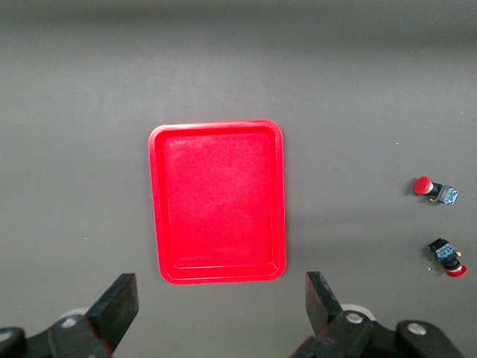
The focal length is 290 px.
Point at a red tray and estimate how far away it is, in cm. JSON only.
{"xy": [218, 171], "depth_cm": 60.2}
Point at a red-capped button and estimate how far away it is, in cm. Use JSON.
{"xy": [422, 186], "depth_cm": 58.7}
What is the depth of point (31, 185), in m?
0.605
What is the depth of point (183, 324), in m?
0.651
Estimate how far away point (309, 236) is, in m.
0.624
